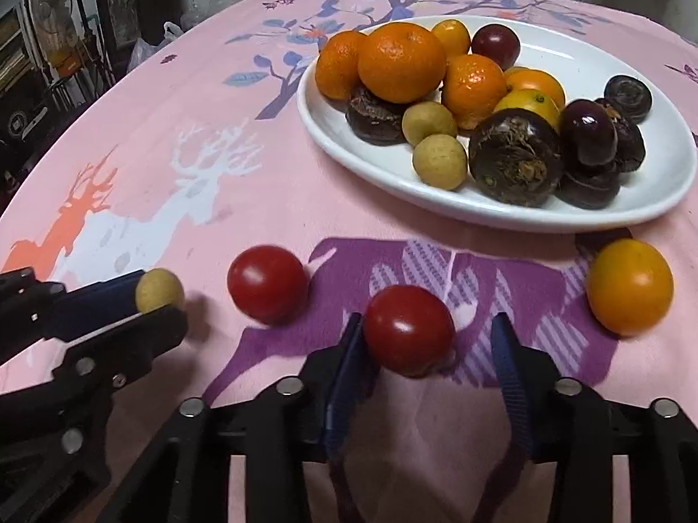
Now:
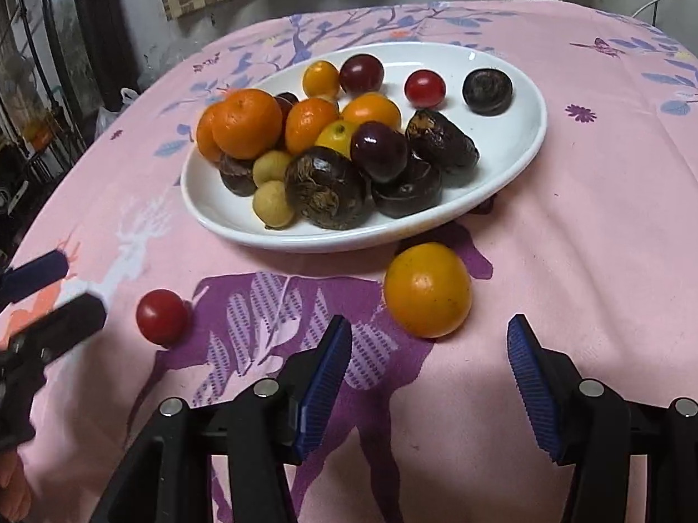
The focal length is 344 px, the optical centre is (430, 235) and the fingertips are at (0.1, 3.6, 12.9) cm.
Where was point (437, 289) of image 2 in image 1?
[654, 289]
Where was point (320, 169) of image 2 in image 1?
[532, 136]
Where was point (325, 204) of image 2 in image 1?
[531, 177]
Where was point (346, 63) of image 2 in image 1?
[482, 29]
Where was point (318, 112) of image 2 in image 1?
[489, 72]
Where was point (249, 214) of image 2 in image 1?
[399, 167]
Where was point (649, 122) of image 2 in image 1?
out of view
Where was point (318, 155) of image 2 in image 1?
[531, 121]
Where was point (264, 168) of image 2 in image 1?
[423, 118]
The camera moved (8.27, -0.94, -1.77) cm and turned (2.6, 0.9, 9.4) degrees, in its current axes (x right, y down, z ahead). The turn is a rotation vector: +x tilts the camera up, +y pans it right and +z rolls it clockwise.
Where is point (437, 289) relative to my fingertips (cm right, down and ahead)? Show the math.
Same point in image 1: (654, 289)
Lens distortion: too large to triangulate
Estimated depth ≈ 12.4 cm
Right of the camera = (x − centre x) × depth / focal length = (437 − 430) × 12.4 / 344 = 0.3 cm
Down from the camera = (y − centre y) × depth / focal length = (289 − 235) × 12.4 / 344 = 1.9 cm
Offset = (right, down, depth) − fingertips = (0.3, 1.9, 12.4) − (0.1, 3.6, 12.9) = (0.2, -1.7, -0.5) cm
Between the fingers? maybe
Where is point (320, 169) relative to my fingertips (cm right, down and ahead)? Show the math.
Same point in image 1: (532, 136)
Lens distortion: small
With the camera's turn undone = (532, 136) rotated by (-2.6, -0.9, -9.4) degrees = (509, 138)
Shift in x = 509 − 320 = 189 px
Pixels from centre = 509 − 430 = 79 px
Depth = (focal length × move right − pixels from centre × move ahead) / shift = (344 × 8.27 − 79 × (-1.77)) / 189 = (2844.88 − (-139.83)) / 189 = 2984.71 / 189 = 15.8 cm
Right of the camera ≈ -5.3 cm
Down from the camera ≈ -3.2 cm
Offset = (right, down, depth) − fingertips = (-5.3, -3.2, 15.8) − (0.1, 3.6, 12.9) = (-5.4, -6.8, 2.9) cm
Between the fingers? no
